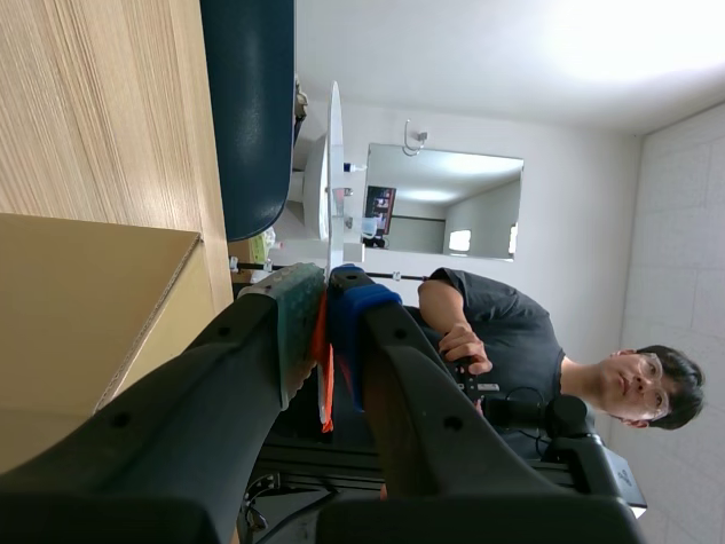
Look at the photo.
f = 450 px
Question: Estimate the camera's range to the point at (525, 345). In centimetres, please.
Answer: 108 centimeters

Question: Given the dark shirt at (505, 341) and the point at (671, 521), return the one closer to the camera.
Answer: the dark shirt at (505, 341)

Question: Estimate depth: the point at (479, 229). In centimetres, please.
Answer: 273 centimeters

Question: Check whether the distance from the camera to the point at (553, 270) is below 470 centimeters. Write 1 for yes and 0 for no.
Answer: 1

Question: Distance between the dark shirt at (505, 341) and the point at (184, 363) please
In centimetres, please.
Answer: 108 centimeters

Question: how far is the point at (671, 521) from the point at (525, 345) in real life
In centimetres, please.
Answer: 174 centimeters

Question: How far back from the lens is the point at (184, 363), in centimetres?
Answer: 8 centimeters

